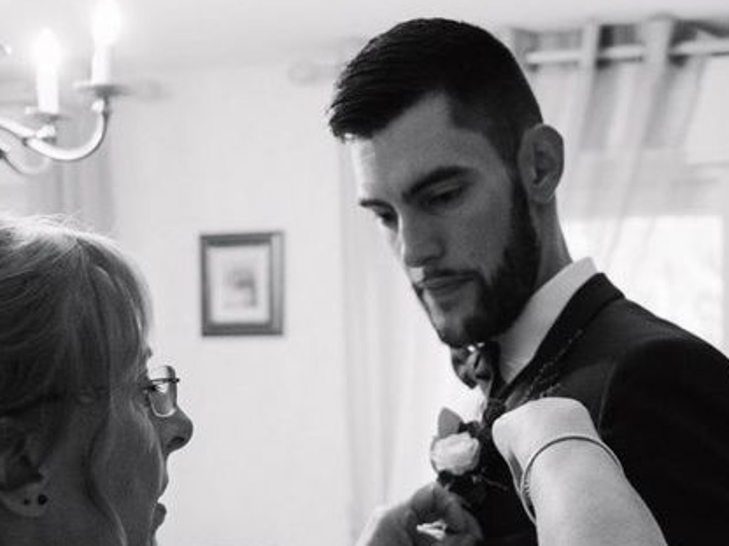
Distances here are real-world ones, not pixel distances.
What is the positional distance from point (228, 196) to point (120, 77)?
0.71 metres

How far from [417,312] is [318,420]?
0.67 meters

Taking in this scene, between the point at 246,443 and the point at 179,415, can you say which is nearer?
the point at 179,415

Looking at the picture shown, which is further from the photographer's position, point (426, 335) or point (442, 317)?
point (426, 335)

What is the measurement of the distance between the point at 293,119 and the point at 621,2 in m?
1.42

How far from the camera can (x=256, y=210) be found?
5618mm

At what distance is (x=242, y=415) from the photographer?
5.61 metres

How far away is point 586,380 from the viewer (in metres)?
1.36

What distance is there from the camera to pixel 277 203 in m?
5.58

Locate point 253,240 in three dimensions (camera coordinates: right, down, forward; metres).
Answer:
(-0.44, -0.13, 5.60)

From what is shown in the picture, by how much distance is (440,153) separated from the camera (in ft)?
5.25

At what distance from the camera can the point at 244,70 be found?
568cm

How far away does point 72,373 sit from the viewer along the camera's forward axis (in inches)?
41.1

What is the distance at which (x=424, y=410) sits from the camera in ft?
16.9

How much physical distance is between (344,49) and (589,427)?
434cm

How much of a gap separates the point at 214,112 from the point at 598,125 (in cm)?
158

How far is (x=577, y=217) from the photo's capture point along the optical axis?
514 centimetres

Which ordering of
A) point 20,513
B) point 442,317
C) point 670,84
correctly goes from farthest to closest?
point 670,84 > point 442,317 > point 20,513

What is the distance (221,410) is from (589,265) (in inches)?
163

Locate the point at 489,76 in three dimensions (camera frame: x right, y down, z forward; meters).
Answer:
(0.15, -0.23, 1.66)

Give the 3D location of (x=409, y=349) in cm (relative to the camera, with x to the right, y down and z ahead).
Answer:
(17, 28, 518)

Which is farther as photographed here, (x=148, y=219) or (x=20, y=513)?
(x=148, y=219)

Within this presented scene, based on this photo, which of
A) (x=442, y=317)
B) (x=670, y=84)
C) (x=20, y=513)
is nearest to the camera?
(x=20, y=513)
